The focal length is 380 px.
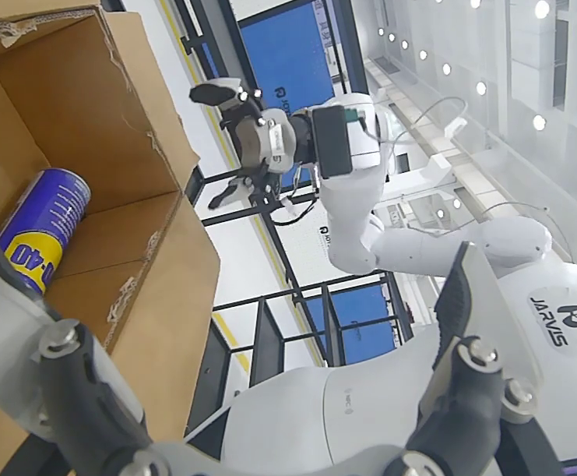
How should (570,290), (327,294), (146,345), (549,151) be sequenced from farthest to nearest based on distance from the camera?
(549,151)
(327,294)
(570,290)
(146,345)

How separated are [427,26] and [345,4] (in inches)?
247.36

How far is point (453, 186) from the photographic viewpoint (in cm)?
589.2

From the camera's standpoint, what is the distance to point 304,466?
1.625 ft

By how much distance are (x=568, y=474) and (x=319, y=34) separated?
3004 mm

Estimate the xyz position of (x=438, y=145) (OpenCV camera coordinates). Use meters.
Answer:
(2.509, -1.555, 6.257)

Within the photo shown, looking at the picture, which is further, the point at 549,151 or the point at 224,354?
the point at 549,151

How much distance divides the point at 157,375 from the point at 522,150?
6250mm

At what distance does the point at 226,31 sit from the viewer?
1107 millimetres

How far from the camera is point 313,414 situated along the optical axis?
55.0 centimetres

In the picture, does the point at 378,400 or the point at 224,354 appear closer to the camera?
the point at 378,400

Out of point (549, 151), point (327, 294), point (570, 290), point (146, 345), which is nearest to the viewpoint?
point (146, 345)

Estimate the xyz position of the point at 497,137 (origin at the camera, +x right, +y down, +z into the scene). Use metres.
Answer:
(3.172, -1.519, 5.614)

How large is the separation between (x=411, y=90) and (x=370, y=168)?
672.2 cm

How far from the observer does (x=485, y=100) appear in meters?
5.575

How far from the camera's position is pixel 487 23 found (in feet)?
16.439

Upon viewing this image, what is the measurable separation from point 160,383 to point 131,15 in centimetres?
44.8

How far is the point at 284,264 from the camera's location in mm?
3742

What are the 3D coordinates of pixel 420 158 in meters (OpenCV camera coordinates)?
(2.208, -1.325, 6.234)

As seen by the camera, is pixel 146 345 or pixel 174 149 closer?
pixel 146 345

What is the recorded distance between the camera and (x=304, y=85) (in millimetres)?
2993

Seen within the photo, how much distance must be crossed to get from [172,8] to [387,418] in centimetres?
334.1

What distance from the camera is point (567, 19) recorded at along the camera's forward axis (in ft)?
13.609
